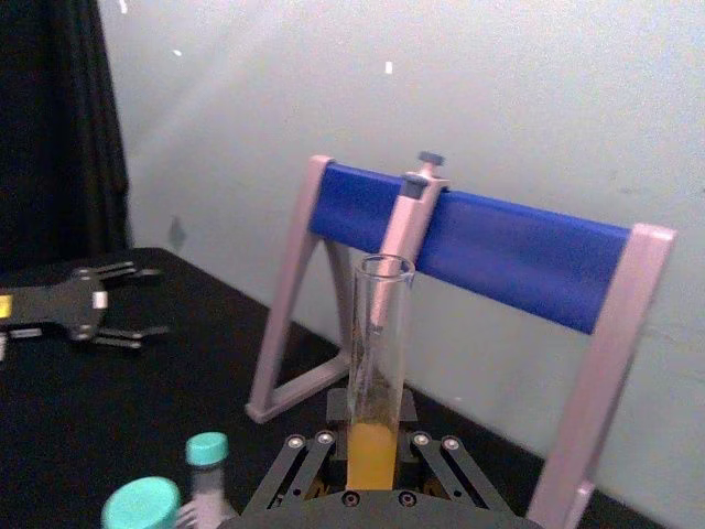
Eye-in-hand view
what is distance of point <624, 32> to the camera 32.1 centimetres
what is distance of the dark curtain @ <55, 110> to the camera 84.8 centimetres
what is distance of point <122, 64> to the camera 83.2 centimetres
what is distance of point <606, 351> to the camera 25.4 centimetres
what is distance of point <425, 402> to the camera 51.0 centimetres
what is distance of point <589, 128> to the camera 35.0 centimetres
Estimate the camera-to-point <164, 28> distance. 71.5 centimetres
